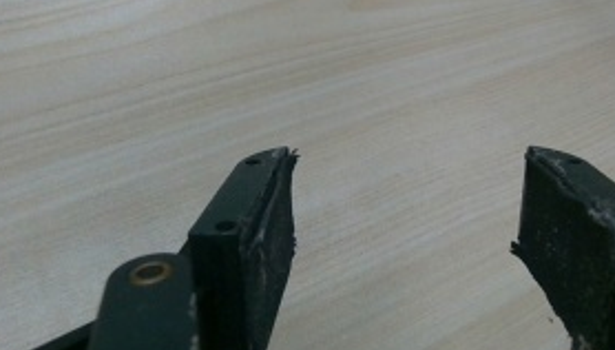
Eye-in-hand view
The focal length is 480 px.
How far from the spot at (297, 98) is the spot at (34, 209) in centimeters?
Answer: 9.1
Need depth of the spot at (34, 209) from the camera. In centimeters, please.
Answer: 15.5
Does the spot at (512, 107) or the spot at (344, 255) sit farther from the camera?
Answer: spot at (512, 107)
